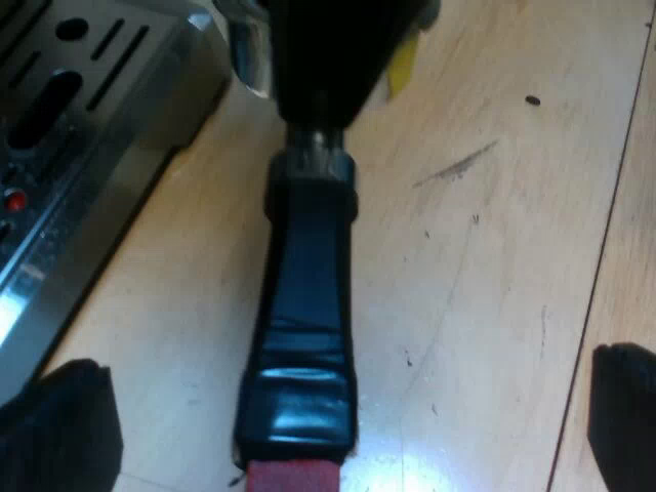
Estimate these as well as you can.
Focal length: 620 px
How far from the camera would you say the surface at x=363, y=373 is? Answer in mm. 319
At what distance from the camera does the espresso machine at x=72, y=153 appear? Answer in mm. 314
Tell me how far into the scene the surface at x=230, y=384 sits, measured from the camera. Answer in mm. 316
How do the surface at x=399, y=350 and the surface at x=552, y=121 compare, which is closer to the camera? surface at x=399, y=350
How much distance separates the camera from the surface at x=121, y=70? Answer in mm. 340
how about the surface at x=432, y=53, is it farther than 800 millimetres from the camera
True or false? False
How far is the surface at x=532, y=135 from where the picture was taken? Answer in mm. 392
